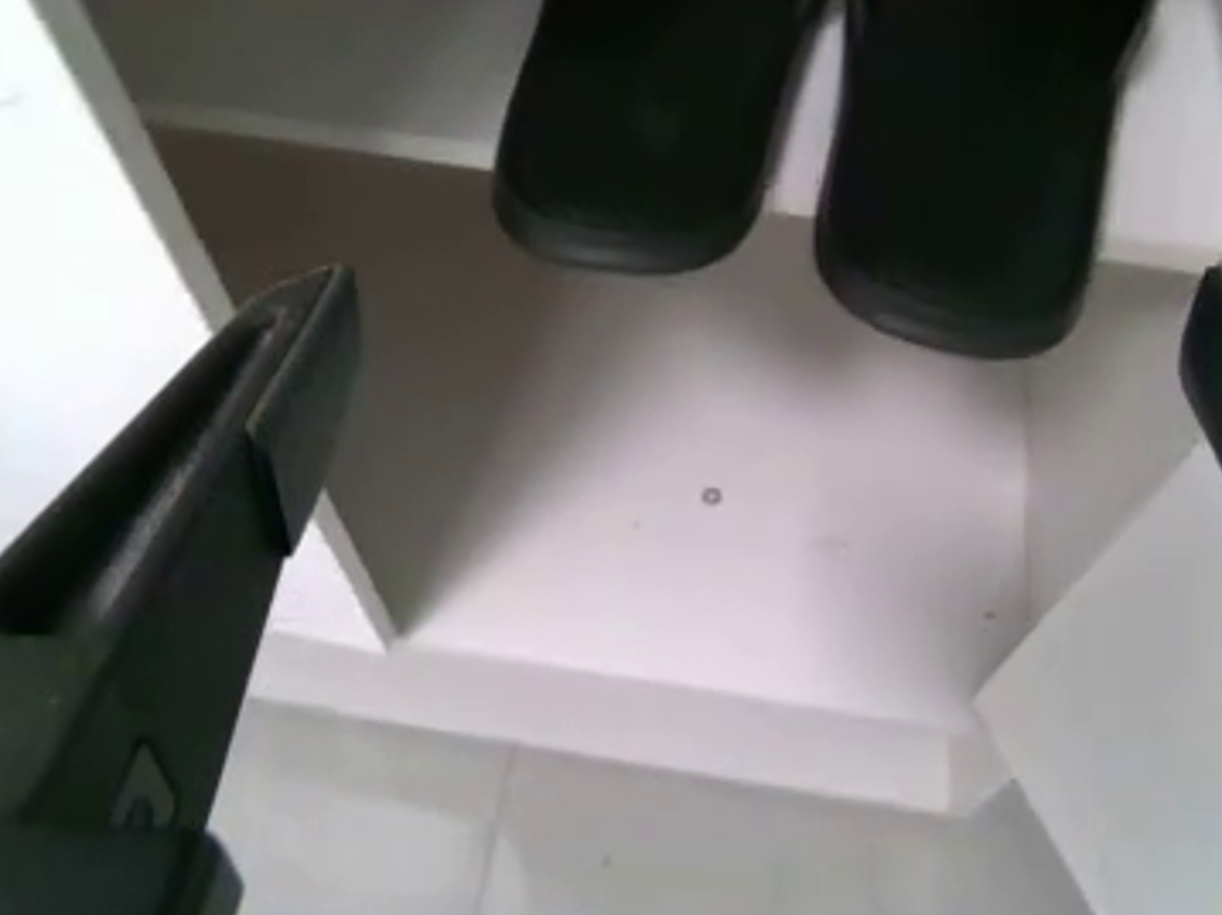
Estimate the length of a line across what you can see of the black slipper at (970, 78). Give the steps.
Physical size ≈ 7.2 cm
Edges: (849, 55), (1113, 106)
Size in the image = √((1113 - 849)² + (106 - 55)²) = 269 px
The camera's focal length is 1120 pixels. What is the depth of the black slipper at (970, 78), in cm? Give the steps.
Distance = focal length · physical size / size in the image = 1120 · 7.2 / 269 = 30.0 cm
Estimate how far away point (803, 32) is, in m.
0.314
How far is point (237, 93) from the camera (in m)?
0.330
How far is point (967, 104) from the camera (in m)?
0.299
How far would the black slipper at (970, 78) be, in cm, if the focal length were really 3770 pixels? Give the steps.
Distance = focal length · physical size / size in the image = 3770 · 7.2 / 269 = 100.9 cm
